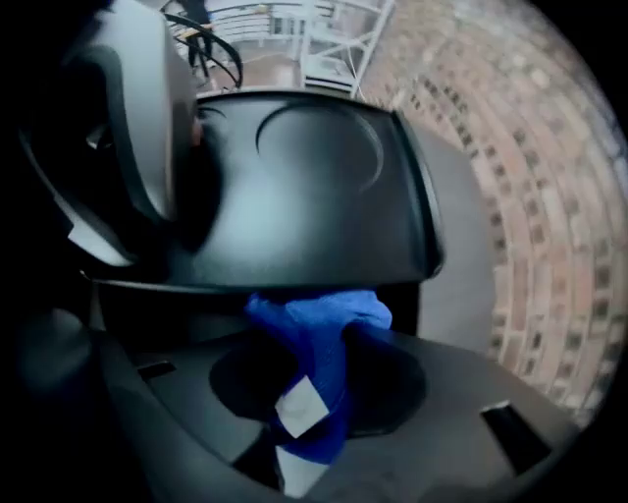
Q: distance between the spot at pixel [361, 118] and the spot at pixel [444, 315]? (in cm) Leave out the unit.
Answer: 25.6
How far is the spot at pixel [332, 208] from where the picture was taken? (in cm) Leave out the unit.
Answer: 7.1
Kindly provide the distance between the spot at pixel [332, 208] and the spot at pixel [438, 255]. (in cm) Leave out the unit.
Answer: 6.8
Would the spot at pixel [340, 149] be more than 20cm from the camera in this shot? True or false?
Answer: false
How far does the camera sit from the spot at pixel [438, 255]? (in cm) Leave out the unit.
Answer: 7.3
